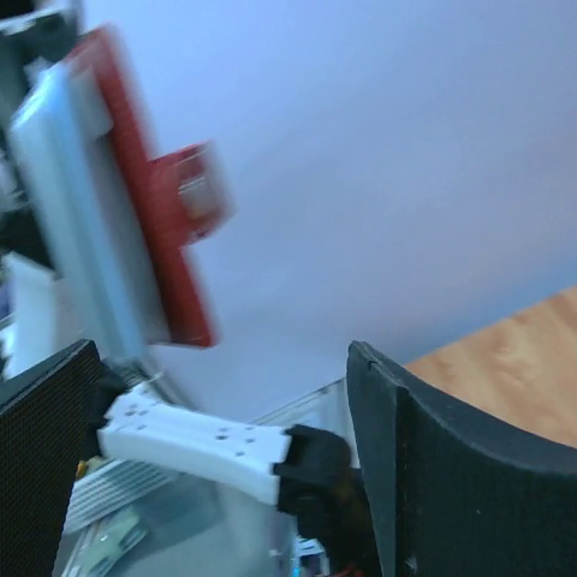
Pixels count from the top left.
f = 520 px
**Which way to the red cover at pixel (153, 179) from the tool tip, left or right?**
Left

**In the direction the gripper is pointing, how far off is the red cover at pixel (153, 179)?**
0.046 m

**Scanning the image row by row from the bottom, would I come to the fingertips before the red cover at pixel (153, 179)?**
Yes

